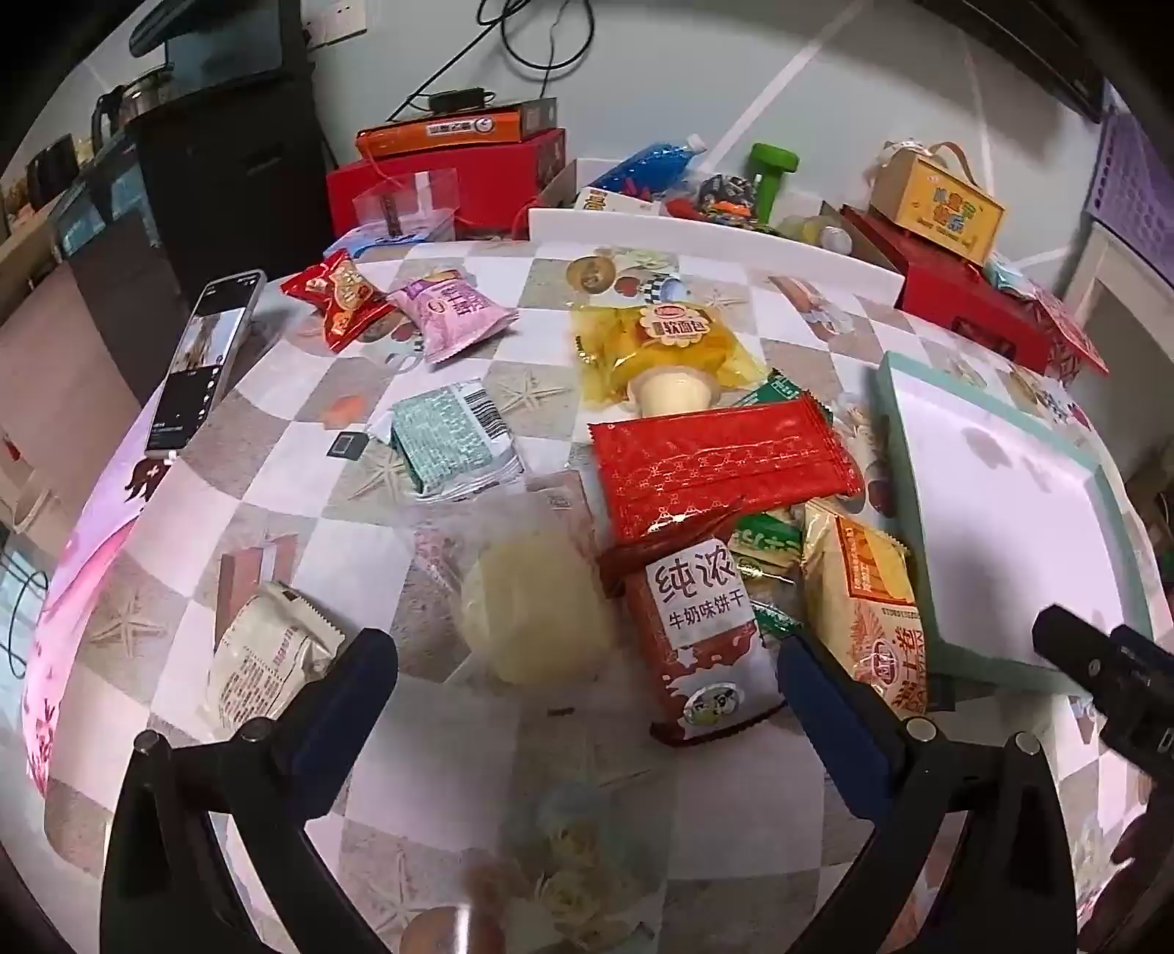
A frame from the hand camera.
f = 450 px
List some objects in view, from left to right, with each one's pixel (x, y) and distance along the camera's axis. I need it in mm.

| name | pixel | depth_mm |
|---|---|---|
| white snack packet | [276, 643] | 146 |
| red snack packet | [349, 302] | 278 |
| pink snack packet | [450, 315] | 256 |
| teal snack packet | [452, 441] | 198 |
| white tray | [547, 223] | 384 |
| yellow bread packet | [614, 346] | 233 |
| red snack packet | [655, 473] | 189 |
| red snack packet | [712, 670] | 139 |
| green snack packet | [766, 537] | 182 |
| green snack packet | [772, 621] | 172 |
| green snack packet | [777, 387] | 236 |
| yellow bread packet | [861, 604] | 146 |

